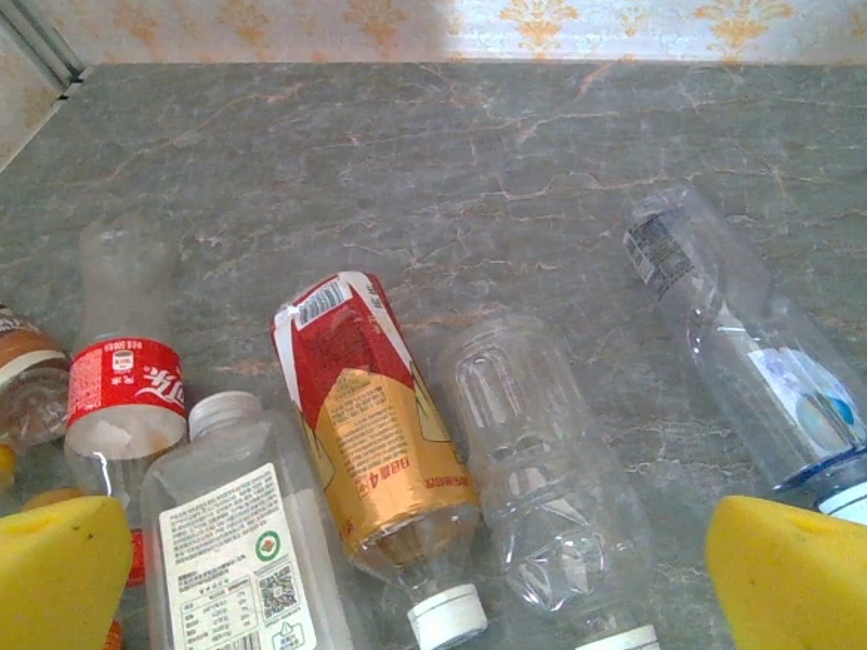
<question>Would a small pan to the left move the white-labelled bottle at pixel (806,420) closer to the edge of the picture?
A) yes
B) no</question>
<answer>A) yes</answer>
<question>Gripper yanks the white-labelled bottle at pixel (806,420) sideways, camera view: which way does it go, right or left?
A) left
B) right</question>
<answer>A) left</answer>
